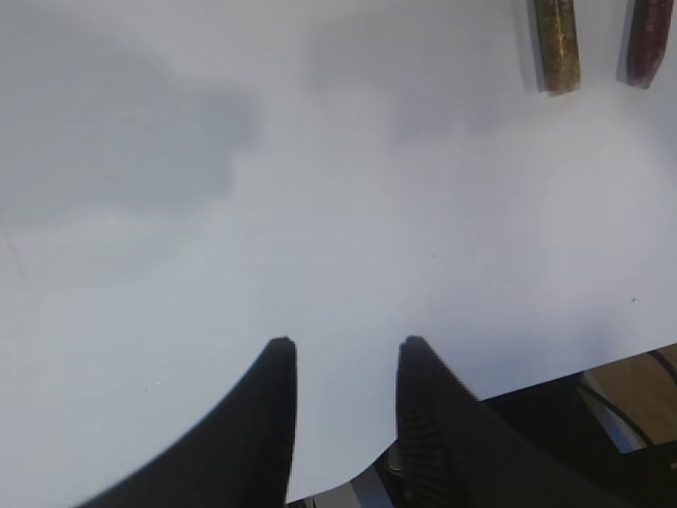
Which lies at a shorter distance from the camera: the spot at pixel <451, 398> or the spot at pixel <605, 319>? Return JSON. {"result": "spot at pixel <451, 398>"}
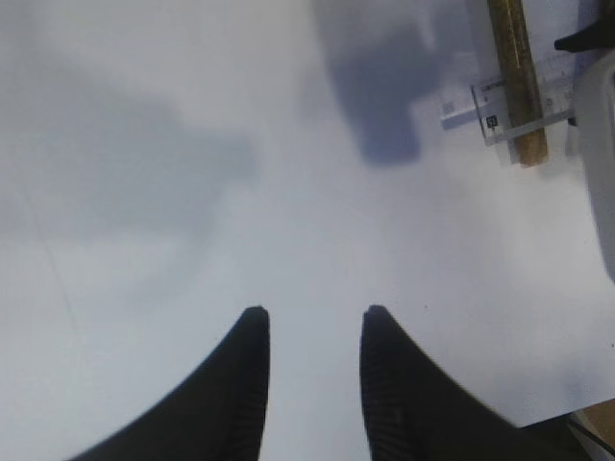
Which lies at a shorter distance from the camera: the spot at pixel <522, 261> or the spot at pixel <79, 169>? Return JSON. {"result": "spot at pixel <79, 169>"}
